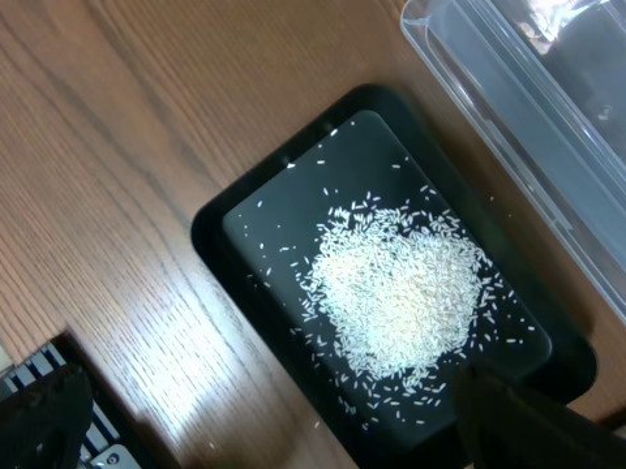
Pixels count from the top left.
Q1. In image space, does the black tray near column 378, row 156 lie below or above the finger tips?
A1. Above.

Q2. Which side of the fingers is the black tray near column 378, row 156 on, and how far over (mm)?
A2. 90 mm right.

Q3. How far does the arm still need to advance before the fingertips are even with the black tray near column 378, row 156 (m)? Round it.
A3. About 0.26 m.

